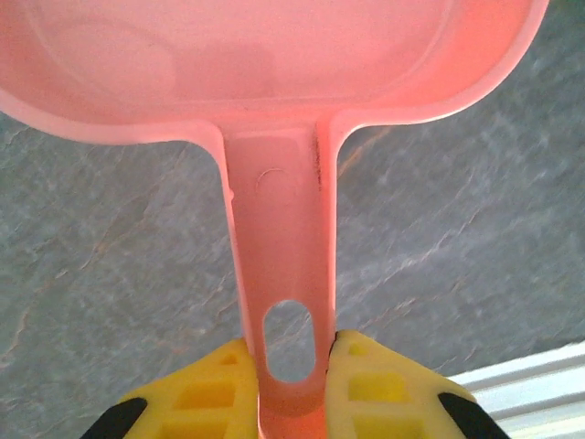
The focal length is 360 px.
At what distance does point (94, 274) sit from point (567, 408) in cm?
37.1

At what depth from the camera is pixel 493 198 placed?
234 mm

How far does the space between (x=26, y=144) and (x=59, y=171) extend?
0.101ft

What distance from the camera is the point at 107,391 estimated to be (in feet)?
1.006

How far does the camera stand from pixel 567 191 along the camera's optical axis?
0.228 metres

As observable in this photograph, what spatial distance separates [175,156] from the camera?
251 mm

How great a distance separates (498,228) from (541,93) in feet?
0.283

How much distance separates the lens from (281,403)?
0.090 m

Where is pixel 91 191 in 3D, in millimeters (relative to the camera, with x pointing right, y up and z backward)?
(-145, 21, -264)

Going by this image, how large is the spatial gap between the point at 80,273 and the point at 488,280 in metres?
0.305

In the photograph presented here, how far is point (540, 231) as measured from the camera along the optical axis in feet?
0.774

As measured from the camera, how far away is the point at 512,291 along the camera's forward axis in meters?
0.248

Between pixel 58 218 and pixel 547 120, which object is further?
pixel 58 218

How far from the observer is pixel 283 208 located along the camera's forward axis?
0.080 m

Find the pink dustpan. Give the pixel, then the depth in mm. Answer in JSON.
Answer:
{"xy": [265, 64], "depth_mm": 99}

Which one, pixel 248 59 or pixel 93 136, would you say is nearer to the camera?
pixel 93 136

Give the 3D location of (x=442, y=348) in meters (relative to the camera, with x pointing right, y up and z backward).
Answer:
(0.114, -0.095, -0.263)

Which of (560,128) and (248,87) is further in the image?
(560,128)
